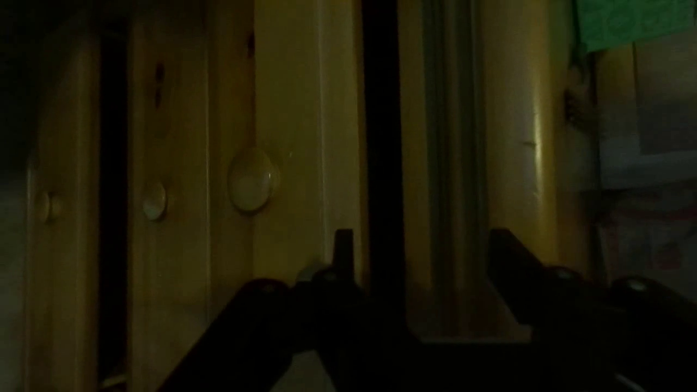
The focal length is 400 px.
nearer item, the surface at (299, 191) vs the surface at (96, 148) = surface at (299, 191)
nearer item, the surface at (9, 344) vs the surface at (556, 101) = surface at (556, 101)
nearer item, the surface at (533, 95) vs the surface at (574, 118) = surface at (533, 95)
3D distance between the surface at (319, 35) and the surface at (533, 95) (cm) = 15
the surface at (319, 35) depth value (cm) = 28
